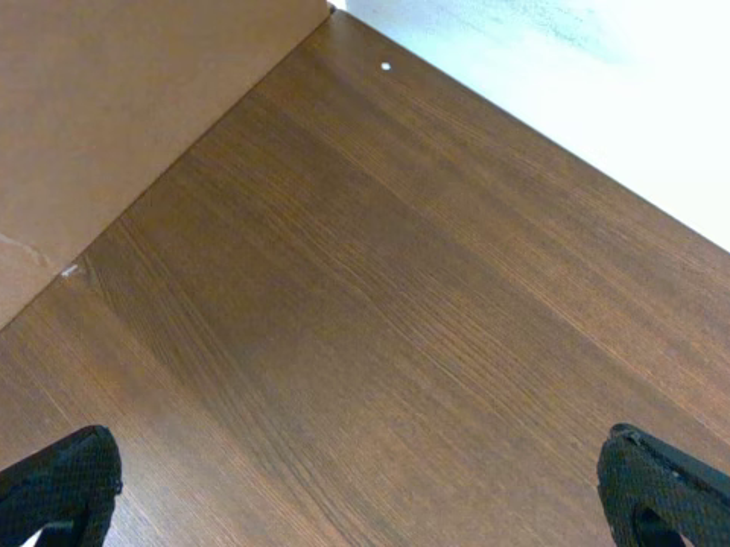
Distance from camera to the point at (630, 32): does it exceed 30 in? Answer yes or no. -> No.
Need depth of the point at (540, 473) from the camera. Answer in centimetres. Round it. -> 41 cm.
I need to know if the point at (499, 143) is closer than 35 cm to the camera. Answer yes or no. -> No.
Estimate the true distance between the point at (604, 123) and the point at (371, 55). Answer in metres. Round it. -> 0.27 m.
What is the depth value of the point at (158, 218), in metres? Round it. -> 0.53 m.
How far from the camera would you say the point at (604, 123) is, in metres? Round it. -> 0.45 m.
